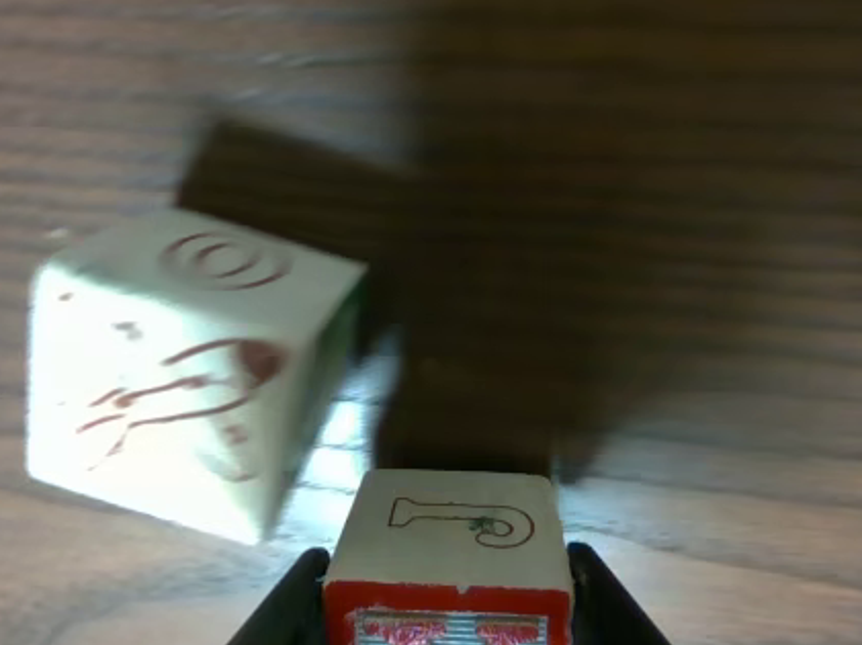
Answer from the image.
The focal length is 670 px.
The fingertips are two centimetres off the table.
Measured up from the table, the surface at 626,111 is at zero centimetres.
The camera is nine centimetres above the table.
